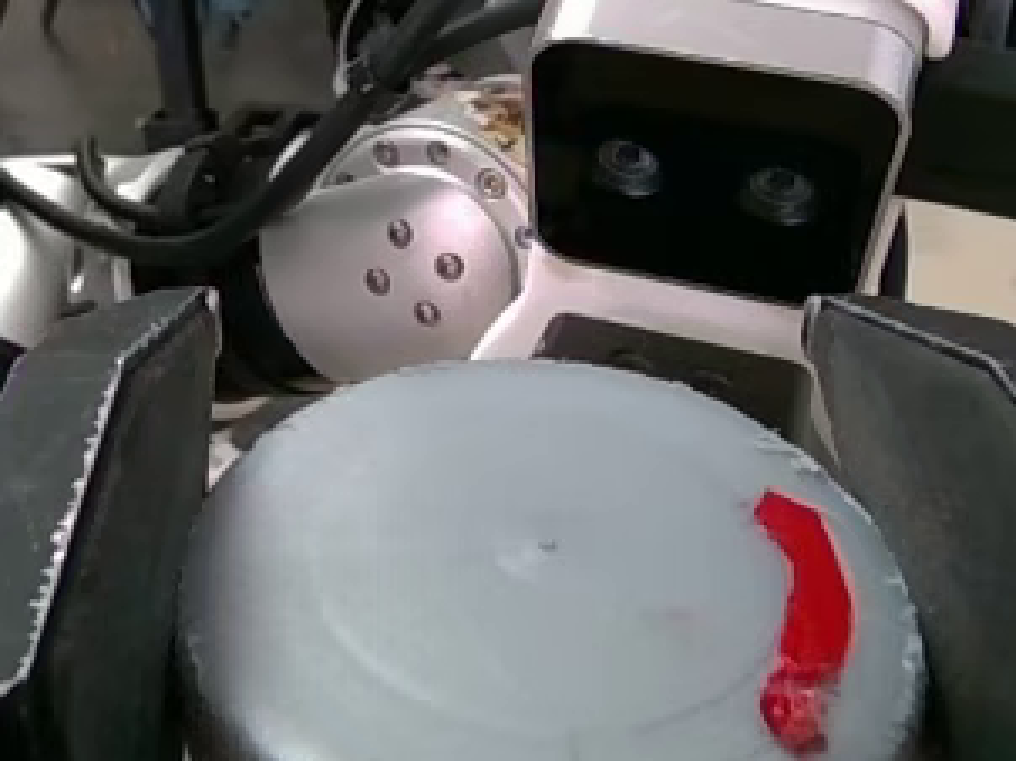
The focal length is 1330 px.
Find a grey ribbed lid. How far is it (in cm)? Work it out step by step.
Location: (533, 651)
Edges: (178, 660), (921, 681)
Size in pixels = sqrt((921 - 178)**2 + (681 - 660)**2) = 743 px
Real size ~ 4.2 cm
Distance = focal length * real size / size in pixels = 1330 * 4.2 / 743 = 7.5 cm
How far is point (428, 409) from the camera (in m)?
0.095
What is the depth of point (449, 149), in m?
0.277
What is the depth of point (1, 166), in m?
0.327
